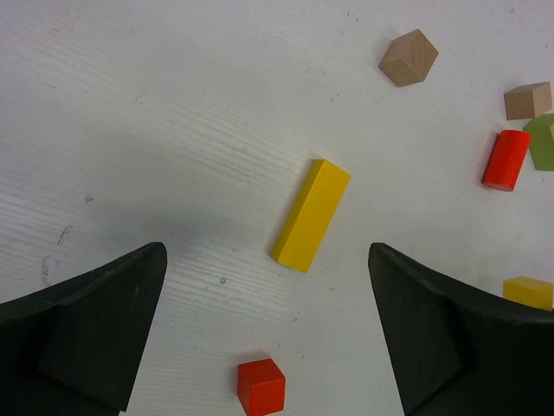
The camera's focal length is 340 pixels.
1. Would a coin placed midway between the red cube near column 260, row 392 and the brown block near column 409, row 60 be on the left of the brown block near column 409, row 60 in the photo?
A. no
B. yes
B
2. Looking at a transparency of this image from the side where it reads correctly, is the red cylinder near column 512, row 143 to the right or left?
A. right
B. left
A
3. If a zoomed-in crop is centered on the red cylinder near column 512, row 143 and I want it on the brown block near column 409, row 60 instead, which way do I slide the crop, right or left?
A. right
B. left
B
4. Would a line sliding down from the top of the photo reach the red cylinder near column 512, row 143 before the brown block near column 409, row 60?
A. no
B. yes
A
